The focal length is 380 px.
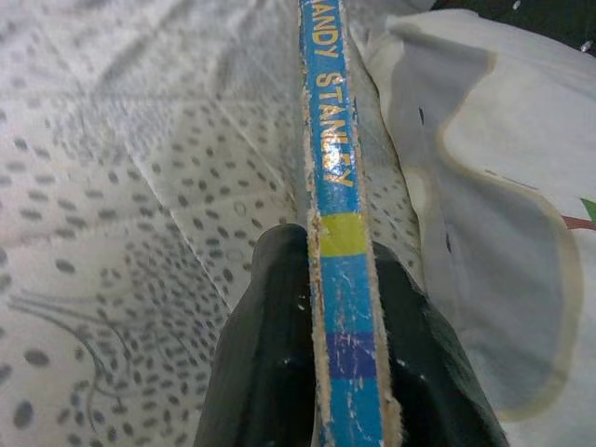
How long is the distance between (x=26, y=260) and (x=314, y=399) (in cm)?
15.8

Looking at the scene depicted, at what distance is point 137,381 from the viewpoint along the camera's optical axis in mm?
155

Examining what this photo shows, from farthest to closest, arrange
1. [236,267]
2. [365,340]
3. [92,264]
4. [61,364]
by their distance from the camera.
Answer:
1. [236,267]
2. [92,264]
3. [61,364]
4. [365,340]

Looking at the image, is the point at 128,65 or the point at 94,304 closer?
the point at 94,304

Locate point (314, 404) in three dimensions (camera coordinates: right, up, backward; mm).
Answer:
(3, -30, -62)

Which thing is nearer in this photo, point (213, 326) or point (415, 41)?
point (213, 326)

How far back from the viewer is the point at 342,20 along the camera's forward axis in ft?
0.280

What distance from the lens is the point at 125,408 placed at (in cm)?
14.7

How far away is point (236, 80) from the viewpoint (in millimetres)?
358

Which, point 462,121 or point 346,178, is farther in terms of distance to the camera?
point 462,121

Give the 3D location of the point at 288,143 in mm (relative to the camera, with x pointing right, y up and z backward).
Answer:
(-9, 69, -331)

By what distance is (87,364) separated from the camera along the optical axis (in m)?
0.150

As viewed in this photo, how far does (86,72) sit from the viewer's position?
263 millimetres

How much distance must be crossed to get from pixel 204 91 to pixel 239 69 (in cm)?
7.6

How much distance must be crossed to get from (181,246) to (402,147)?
285mm

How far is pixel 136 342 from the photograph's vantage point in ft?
0.538

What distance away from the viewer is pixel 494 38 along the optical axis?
1.236 feet

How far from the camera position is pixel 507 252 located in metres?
0.239

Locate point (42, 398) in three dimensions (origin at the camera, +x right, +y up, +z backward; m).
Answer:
(-0.092, -0.063, -0.137)

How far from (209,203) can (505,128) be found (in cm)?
22.6

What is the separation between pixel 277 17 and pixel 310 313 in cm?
56.5

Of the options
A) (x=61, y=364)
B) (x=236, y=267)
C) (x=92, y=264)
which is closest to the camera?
(x=61, y=364)

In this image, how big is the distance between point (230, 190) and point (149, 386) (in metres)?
0.135
